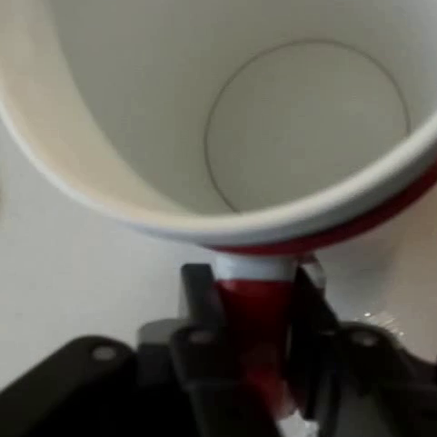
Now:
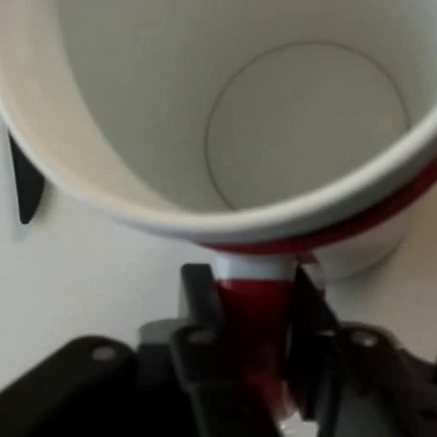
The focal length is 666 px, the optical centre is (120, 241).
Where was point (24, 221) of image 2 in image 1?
out of view
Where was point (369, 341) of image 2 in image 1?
on the gripper
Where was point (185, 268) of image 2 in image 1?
on the gripper
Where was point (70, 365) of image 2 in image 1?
on the gripper
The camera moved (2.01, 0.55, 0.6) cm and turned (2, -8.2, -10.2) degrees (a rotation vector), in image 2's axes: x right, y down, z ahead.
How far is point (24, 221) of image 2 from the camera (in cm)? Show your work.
In image 1: out of view, so can't triangulate
Depth ≈ 28.0 cm
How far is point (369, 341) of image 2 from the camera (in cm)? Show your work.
In image 1: it moves with the camera, so can't triangulate
Depth ≈ 12.7 cm
